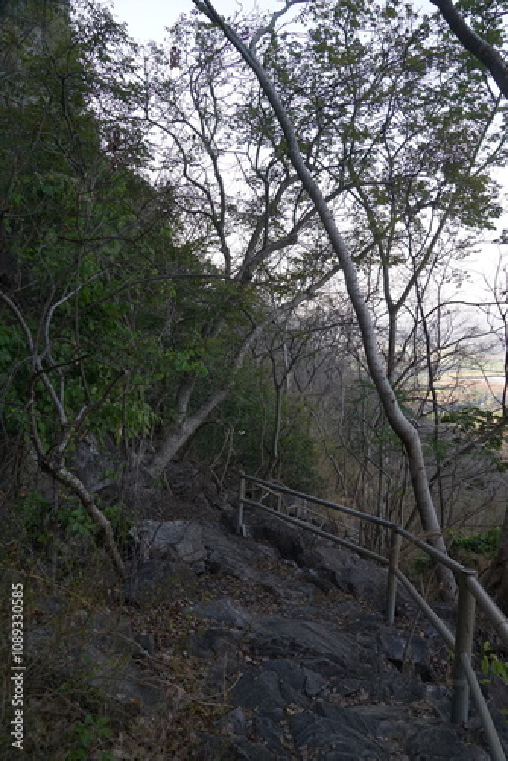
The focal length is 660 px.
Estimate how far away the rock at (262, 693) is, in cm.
357.8
